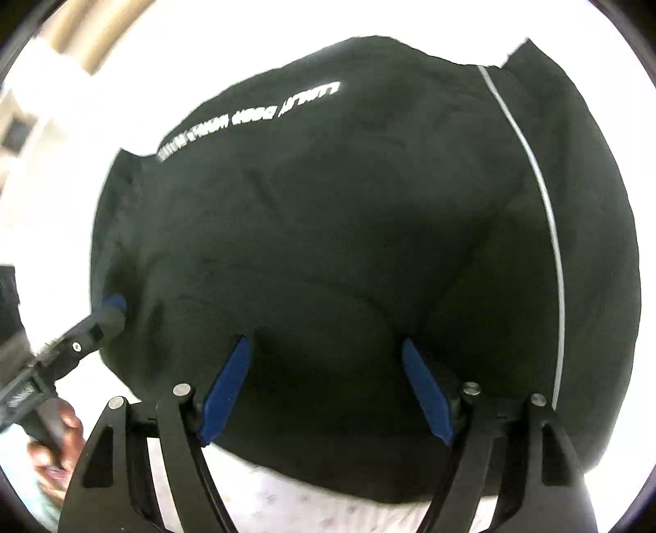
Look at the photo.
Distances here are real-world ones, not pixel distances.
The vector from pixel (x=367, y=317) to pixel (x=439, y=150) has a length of 0.100 metres.
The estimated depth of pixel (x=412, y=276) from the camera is 0.122 metres.
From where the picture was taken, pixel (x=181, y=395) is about 0.070 metres away.
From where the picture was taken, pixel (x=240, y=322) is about 0.147 metres away.
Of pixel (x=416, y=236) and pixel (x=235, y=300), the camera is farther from pixel (x=235, y=300).
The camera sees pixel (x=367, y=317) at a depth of 0.127 metres.
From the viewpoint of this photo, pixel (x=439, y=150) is 0.118 metres away.
